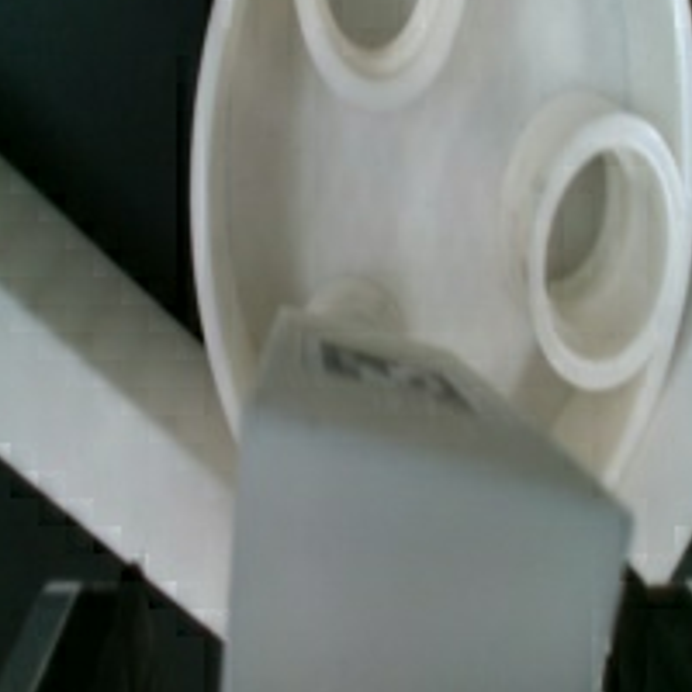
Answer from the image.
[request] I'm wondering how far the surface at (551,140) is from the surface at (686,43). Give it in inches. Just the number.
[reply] 1.0
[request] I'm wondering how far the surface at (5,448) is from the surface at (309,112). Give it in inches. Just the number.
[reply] 3.0
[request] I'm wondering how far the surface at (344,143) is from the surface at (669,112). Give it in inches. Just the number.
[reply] 2.7
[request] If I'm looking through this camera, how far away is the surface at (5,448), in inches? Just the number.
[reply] 4.5
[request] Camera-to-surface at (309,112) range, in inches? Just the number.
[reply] 5.0
